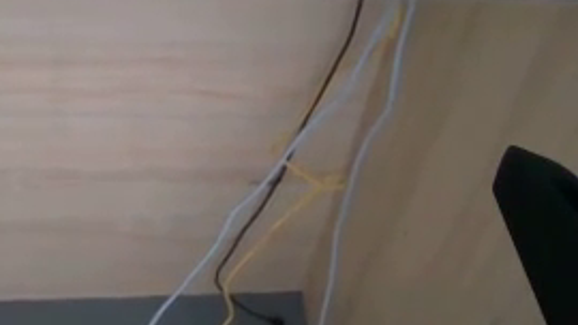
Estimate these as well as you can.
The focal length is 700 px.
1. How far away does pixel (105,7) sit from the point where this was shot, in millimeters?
803 mm
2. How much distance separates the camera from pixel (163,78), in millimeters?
887 mm
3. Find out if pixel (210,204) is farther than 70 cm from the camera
yes
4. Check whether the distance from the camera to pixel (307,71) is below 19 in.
no
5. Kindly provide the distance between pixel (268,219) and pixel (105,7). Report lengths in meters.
0.445 m
